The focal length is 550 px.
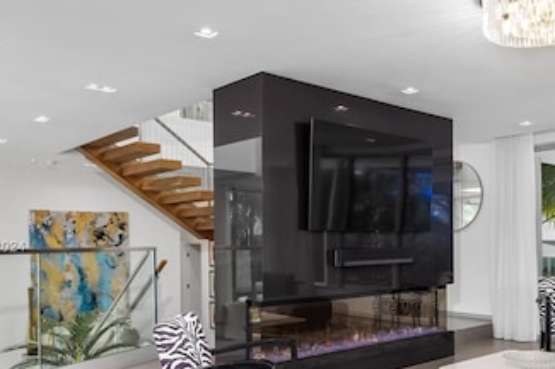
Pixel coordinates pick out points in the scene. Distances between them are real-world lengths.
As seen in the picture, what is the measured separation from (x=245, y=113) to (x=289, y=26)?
3.94ft

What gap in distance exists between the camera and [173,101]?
5.43 m

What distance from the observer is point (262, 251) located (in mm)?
4384

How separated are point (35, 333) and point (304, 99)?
10.5ft

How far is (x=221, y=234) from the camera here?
470 cm

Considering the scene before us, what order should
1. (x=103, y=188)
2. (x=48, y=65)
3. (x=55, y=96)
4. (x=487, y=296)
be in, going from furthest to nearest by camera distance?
1. (x=103, y=188)
2. (x=487, y=296)
3. (x=55, y=96)
4. (x=48, y=65)

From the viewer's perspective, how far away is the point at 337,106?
5.03 m

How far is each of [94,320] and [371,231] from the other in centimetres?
289

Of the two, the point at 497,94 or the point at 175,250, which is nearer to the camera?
the point at 497,94

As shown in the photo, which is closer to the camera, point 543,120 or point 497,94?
point 497,94

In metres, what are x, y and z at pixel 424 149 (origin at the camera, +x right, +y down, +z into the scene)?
(1.55, -0.36, 5.73)

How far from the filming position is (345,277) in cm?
489

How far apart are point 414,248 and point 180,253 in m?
5.40

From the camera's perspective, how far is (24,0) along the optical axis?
3.32 meters

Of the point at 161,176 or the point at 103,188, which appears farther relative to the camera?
the point at 103,188

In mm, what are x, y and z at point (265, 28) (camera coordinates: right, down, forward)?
(-53, -951, 3607)

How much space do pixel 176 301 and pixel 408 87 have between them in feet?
20.6

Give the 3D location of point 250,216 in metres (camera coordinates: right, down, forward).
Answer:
(-0.20, 0.26, 4.49)

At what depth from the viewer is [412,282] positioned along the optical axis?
5.54 meters

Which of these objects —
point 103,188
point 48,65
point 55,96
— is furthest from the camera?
point 103,188

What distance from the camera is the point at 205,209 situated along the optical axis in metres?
7.56

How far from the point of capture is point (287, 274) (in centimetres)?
448

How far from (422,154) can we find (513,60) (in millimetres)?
1682
